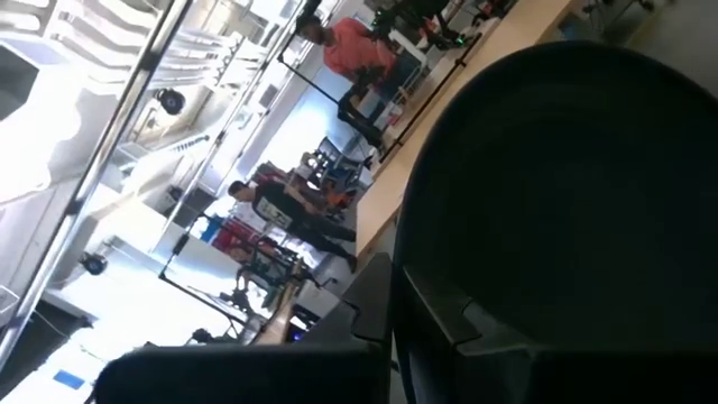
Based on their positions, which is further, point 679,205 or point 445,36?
point 445,36

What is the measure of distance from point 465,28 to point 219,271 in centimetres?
320.5

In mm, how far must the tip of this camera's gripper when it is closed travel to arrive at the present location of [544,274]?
80

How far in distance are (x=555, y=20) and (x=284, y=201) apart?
3047mm

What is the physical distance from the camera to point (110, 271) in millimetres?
3737

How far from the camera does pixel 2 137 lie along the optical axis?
242.5 cm

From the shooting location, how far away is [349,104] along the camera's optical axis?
2.843 metres

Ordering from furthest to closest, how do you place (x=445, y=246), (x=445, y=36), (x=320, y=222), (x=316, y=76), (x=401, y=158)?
(x=320, y=222)
(x=316, y=76)
(x=445, y=36)
(x=401, y=158)
(x=445, y=246)

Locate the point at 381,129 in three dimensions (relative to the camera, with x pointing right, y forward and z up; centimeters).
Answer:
(15.3, 282.7, 58.8)

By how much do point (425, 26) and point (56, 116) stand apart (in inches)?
111.84

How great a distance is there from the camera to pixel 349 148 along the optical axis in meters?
4.562

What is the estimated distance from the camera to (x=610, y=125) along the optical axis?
155mm

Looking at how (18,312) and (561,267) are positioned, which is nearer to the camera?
(561,267)

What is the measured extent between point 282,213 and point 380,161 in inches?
70.57

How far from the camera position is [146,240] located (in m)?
3.845

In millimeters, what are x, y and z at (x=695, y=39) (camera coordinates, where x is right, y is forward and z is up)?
(1660, 1799, 826)

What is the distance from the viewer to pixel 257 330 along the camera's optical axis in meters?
3.201

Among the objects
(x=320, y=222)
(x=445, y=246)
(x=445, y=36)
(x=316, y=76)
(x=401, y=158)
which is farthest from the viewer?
(x=320, y=222)

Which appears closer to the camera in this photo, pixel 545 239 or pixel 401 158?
pixel 545 239

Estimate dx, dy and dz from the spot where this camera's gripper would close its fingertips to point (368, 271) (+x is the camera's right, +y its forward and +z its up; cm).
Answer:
(-0.9, -1.9, 0.3)

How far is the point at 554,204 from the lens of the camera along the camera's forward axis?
0.517ft

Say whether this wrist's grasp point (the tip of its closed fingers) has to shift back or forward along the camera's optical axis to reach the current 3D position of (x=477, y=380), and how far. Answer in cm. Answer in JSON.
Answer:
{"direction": "back", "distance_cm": 5.8}

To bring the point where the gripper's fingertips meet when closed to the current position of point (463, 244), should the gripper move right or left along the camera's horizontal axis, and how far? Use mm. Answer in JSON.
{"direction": "right", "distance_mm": 30}

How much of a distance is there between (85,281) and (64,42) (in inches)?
92.50

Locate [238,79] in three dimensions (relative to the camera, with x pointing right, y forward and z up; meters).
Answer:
(-1.477, 4.316, 1.506)

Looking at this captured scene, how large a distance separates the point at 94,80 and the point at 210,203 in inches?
66.67

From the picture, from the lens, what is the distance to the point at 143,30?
10.152ft
